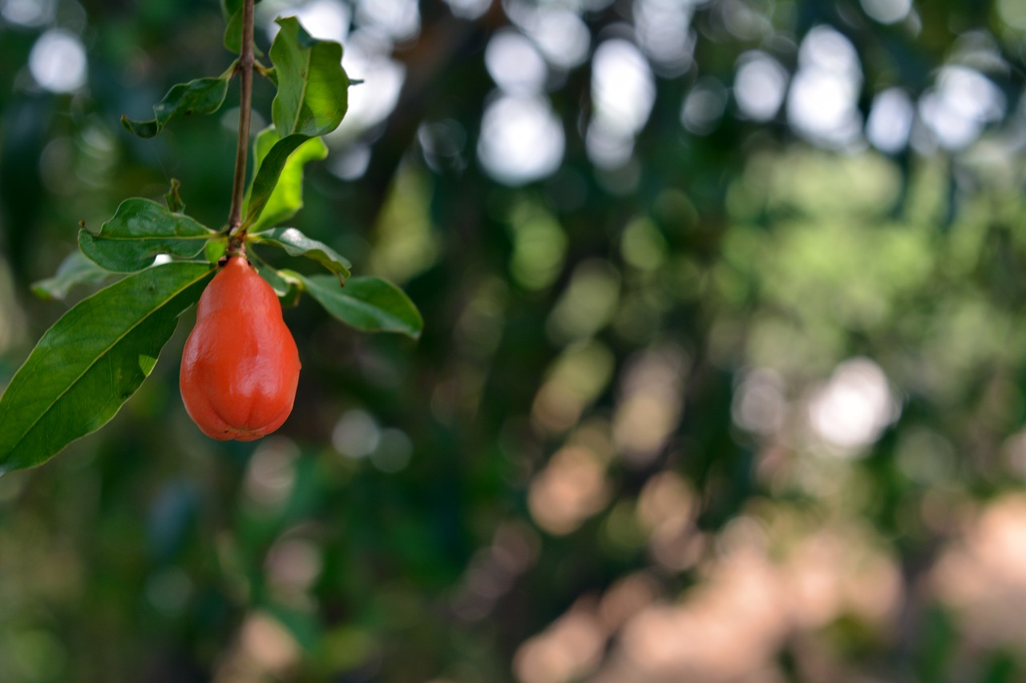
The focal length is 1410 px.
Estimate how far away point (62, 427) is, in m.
0.233
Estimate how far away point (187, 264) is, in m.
0.239
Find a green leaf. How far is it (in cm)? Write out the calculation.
Location: (143, 236)
Endpoints: (78, 244), (216, 233)
Apparent size = √((216 - 78)² + (244 - 233)²) = 138 px
True size ≈ 2.3 cm
Distance = focal length · true size / apparent size = 1410 · 2.3 / 138 = 23.5 cm
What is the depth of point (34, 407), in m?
0.231
